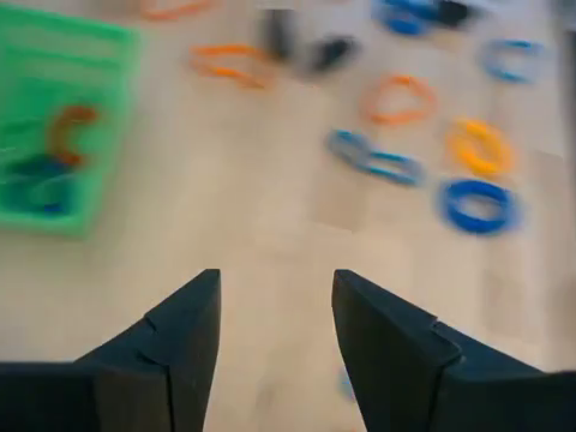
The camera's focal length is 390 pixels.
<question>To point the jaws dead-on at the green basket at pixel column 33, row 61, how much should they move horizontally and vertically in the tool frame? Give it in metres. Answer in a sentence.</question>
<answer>In the gripper frame, pointing the fingers straight at the green basket at pixel column 33, row 61 calls for a shift of 0.167 metres left and 0.068 metres up.</answer>
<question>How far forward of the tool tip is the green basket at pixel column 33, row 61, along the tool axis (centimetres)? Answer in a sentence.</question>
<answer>The green basket at pixel column 33, row 61 lies ahead of the gripper tips, along the gripper axis, by 21.6 centimetres.</answer>
